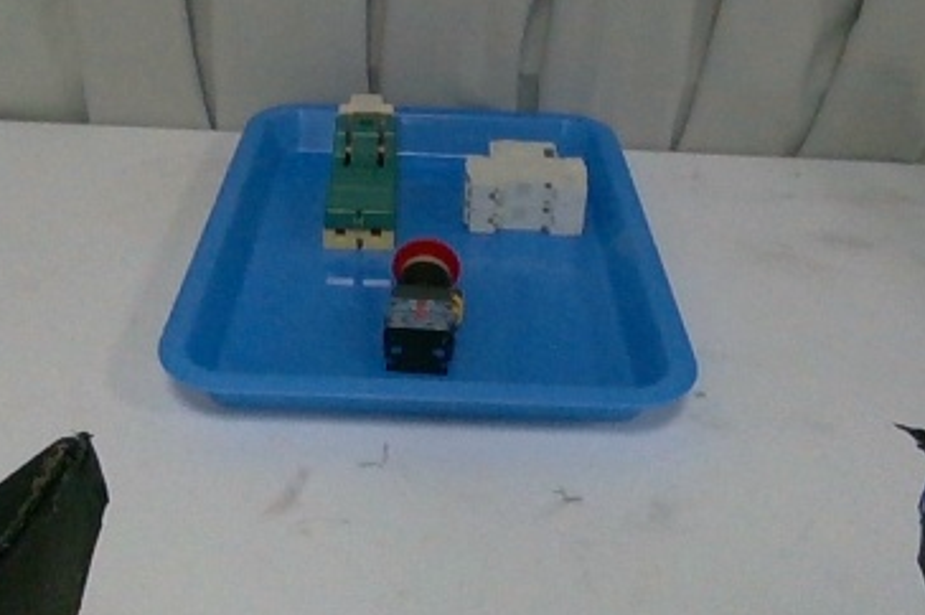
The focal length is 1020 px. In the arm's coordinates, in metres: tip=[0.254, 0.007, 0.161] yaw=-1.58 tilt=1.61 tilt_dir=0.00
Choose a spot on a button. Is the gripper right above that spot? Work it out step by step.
Button: pixel (420, 308)
Spot straight below the gripper: below the image
Gap right in the image: about 0.005 m
Gap up in the image: about 0.355 m
Image right, in the arm's axes = (cos(yaw), sin(yaw)) = (cos(-1.58), sin(-1.58)) = (-0.009, -1.000)
Image up, in the arm's axes = (-sin(yaw), cos(yaw)) = (1.000, -0.009)
Move = gap right * image right + gap up * image up = 0.005 * (-0.009, -1.000) + 0.355 * (1.000, -0.009) = (0.355, -0.008) m
Goal = tip + move = (0.254, 0.007) + (0.355, -0.008) = (0.609, -0.001) m
Length of the move = sqrt(0.355^2 + (-0.008)^2) = 0.355 m
Lined up (within 0.02 m)? 0.355 >= 0.02, so no
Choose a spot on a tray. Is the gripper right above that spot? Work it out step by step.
Tray: pixel (257, 346)
Spot straight below the gripper: below the image
Gap right in the image: about -0.079 m
Gap up in the image: about 0.366 m
Image right, in the arm's axes = (cos(yaw), sin(yaw)) = (cos(-1.58), sin(-1.58)) = (-0.009, -1.000)
Image up, in the arm's axes = (-sin(yaw), cos(yaw)) = (1.000, -0.009)
Move = gap right * image right + gap up * image up = -0.079 * (-0.009, -1.000) + 0.366 * (1.000, -0.009) = (0.367, 0.076) m
Goal = tip + move = (0.254, 0.007) + (0.367, 0.076) = (0.621, 0.083) m
Length of the move = sqrt(0.367^2 + 0.076^2) = 0.375 m
Lined up (within 0.02 m)? 0.375 >= 0.02, so no
